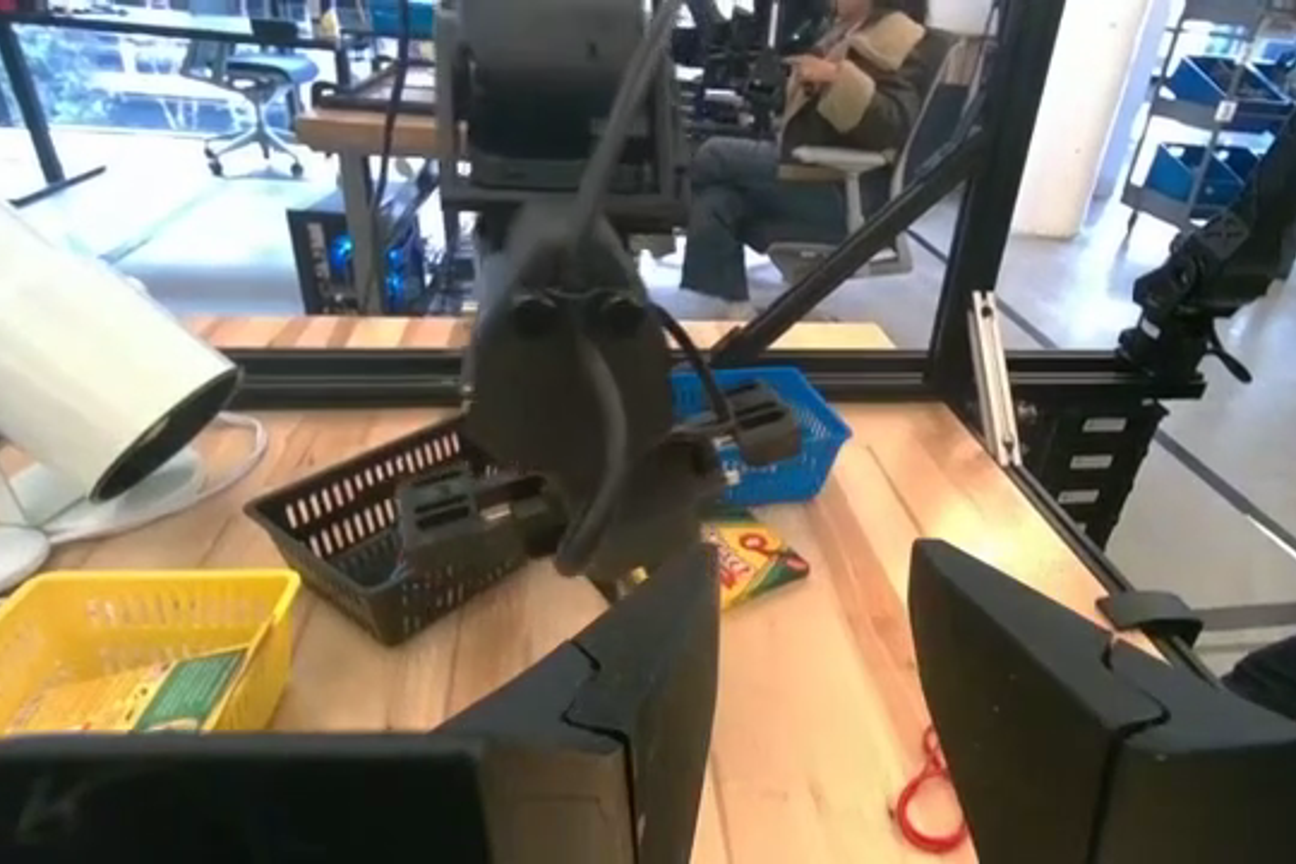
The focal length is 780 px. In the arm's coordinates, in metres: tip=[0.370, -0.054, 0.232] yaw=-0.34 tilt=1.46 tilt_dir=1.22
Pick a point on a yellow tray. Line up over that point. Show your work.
Yellow tray: pixel (85, 625)
Spot straight below the gripper: below the picture
Gap right in the picture ≈ -0.291 m
Gap up in the picture ≈ 0.176 m
Picture right, in the arm's axes = (cos(yaw), sin(yaw)) = (cos(-0.34), sin(-0.34)) = (0.943, -0.333)
Picture up, in the arm's axes = (-sin(yaw), cos(yaw)) = (0.333, 0.943)
Move = gap right · picture right + gap up · picture up = -0.291 · (0.943, -0.333) + 0.176 · (0.333, 0.943) = (-0.216, 0.263) m
New position = tip + move = (0.370, -0.054) + (-0.216, 0.263) = (0.154, 0.209) m
Length of the move = √((-0.216)² + 0.263²) = 0.340 m
Already lined up (within 0.02 m)? 0.340 ≥ 0.02, so no
